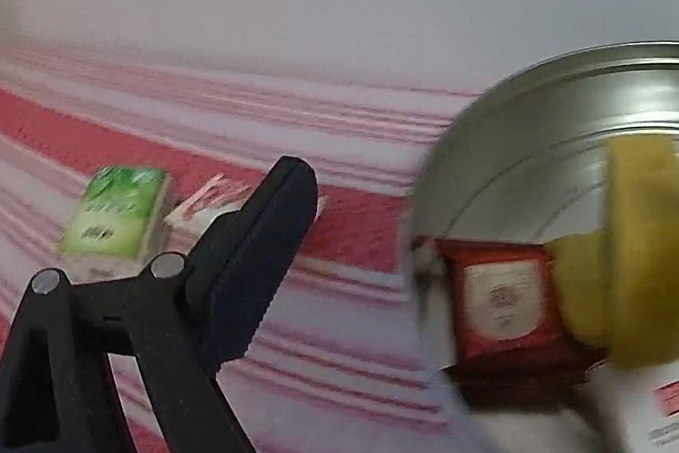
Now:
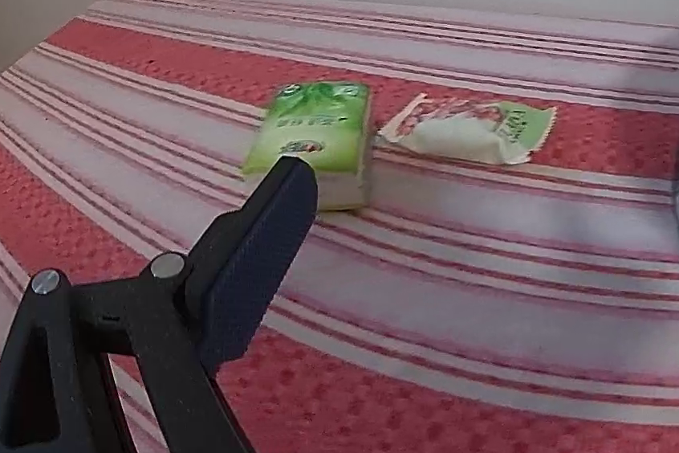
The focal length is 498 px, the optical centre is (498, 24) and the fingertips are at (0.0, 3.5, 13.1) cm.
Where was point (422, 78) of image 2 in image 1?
[228, 156]
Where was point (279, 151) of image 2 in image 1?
[82, 235]
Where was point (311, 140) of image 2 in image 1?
[106, 224]
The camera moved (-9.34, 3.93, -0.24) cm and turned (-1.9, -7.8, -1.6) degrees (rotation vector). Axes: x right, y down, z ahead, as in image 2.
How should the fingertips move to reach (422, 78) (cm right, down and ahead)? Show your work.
Match in image 1: (228, 156)
Lens distortion: too large to triangulate
Depth ≈ 31.7 cm
Right of the camera = (x − centre x) × depth / focal length = (422 − 498) × 31.7 / 498 = -4.8 cm
Down from the camera = (y − centre y) × depth / focal length = (78 − 24) × 31.7 / 498 = 3.4 cm
Offset = (right, down, depth) − fingertips = (-4.8, 3.4, 31.7) − (0.0, 3.5, 13.1) = (-4.8, -0.1, 18.6) cm
If I closed now, would that point be between the fingertips? no
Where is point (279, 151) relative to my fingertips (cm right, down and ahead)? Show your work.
Match in image 1: (82, 235)
Lens distortion: too large to triangulate
Depth ≈ 21.0 cm
Right of the camera ≈ -10.2 cm
Down from the camera ≈ 5.9 cm
Offset = (right, down, depth) − fingertips = (-10.2, 5.9, 21.0) − (0.0, 3.5, 13.1) = (-10.2, 2.4, 7.9) cm
If I closed now, would that point be between the fingertips? no
